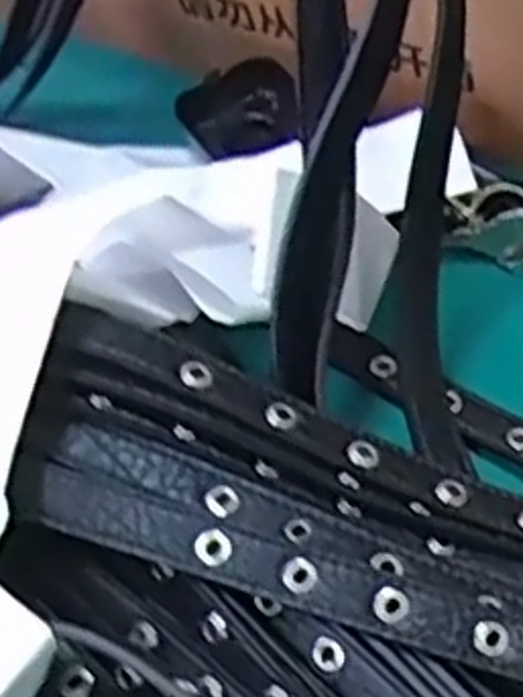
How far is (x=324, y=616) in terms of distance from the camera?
346mm

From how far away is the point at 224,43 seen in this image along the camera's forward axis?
546 mm

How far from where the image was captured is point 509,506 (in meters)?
0.370

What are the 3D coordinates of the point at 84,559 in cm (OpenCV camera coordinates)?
(-5.7, 6.8, 38.3)

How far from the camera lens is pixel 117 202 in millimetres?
468

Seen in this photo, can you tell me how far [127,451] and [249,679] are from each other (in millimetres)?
85

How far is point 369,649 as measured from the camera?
341 mm

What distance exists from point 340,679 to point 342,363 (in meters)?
0.138

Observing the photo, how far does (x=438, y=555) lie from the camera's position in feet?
1.197

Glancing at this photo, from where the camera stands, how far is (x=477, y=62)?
1.506 feet

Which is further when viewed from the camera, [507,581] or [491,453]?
[491,453]

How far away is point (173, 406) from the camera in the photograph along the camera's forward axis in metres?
0.378

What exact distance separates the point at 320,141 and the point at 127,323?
8.8cm

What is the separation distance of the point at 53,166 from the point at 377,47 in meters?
0.140

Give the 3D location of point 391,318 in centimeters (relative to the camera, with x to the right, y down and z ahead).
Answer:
(4.9, -1.1, 43.9)

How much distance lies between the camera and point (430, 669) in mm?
337

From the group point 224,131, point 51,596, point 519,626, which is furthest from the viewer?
point 224,131

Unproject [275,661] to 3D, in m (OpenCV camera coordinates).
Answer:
(0.004, 0.092, 0.342)

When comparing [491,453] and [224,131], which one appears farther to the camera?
[224,131]

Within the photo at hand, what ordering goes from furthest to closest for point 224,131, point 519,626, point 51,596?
point 224,131 → point 51,596 → point 519,626

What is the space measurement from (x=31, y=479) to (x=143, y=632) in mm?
60

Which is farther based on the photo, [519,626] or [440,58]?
[440,58]

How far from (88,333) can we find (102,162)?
11.7 cm
